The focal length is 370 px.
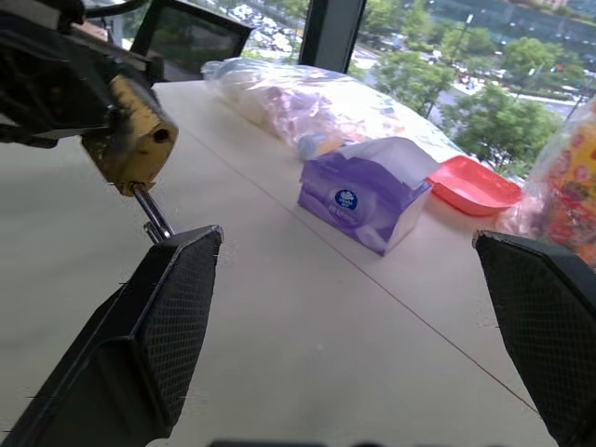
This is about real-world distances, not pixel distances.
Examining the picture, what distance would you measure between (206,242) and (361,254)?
0.29m

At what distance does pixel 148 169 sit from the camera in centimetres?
12.7

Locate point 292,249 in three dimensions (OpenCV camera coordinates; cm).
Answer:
(-0.1, 2.5, 36.2)

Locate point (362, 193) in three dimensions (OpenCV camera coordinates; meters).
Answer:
(0.063, -0.028, 0.338)

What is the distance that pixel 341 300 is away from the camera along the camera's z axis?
0.32 meters

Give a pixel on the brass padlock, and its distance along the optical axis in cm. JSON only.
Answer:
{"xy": [133, 141], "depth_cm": 11.5}

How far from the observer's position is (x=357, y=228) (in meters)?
0.36

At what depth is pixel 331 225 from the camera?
38.1 centimetres

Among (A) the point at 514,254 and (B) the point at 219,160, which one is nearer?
(A) the point at 514,254

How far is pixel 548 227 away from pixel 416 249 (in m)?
0.13

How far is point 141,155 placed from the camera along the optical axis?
0.12 m

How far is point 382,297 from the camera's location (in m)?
0.33

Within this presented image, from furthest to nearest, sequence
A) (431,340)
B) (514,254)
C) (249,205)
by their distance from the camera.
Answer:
(249,205)
(431,340)
(514,254)

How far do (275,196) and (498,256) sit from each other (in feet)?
1.15

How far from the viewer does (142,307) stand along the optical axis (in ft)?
0.20

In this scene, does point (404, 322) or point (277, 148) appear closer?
point (404, 322)

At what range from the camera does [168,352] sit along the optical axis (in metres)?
0.07

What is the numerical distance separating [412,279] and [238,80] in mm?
352
